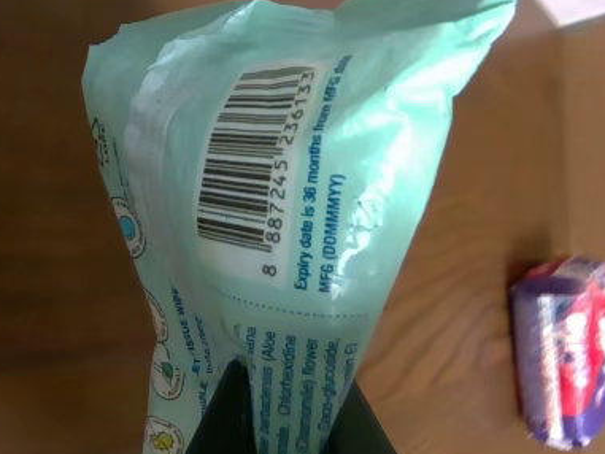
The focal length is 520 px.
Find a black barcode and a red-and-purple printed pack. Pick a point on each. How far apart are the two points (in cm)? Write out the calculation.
Black barcode: at (246, 146), depth ≈ 7.5 cm
Red-and-purple printed pack: at (569, 327), depth ≈ 38.4 cm
Difference across the image ≈ 24.3 cm
Depth difference = 38.4 − 7.5 = 30.9 cm
Straight-line distance = √(difference across the image² + depth difference²) = √(24.3² + 30.9²) = 39.3 cm
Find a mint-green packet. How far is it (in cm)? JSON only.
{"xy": [269, 105], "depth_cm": 7.6}
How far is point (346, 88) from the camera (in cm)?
7.4
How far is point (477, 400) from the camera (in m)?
0.361
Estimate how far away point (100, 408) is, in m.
0.156
